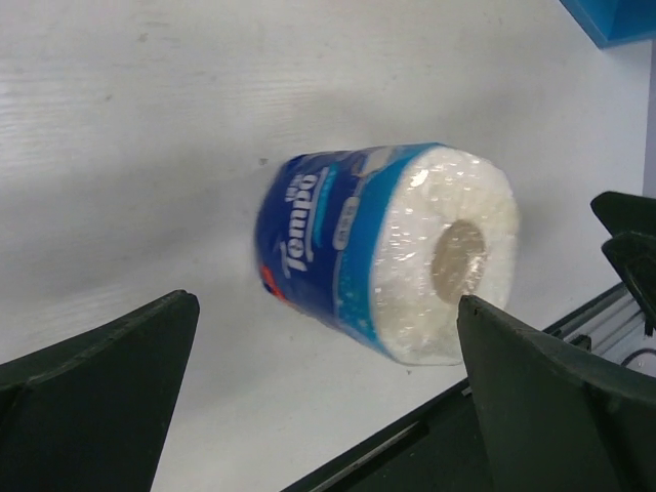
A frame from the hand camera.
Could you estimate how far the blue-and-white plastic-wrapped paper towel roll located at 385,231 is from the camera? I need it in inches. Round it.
Roughly 7 in from the viewpoint.
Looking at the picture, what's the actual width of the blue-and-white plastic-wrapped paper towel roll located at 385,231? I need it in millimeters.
Just about 93 mm.
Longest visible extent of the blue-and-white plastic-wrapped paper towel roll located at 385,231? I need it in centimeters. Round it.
15 cm.
